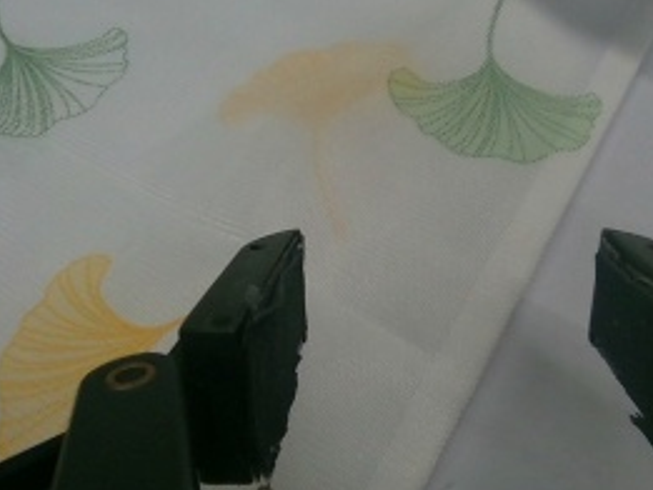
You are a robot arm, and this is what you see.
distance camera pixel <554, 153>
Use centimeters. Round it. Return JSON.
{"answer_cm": 14}
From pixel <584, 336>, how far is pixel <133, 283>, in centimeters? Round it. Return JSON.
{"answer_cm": 11}
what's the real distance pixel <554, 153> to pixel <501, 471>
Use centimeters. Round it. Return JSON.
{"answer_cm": 8}
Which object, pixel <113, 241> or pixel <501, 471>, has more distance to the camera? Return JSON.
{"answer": "pixel <113, 241>"}
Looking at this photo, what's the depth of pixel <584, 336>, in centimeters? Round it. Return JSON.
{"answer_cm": 12}
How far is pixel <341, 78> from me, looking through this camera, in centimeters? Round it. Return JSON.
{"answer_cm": 15}
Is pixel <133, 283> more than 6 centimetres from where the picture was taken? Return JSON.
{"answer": true}
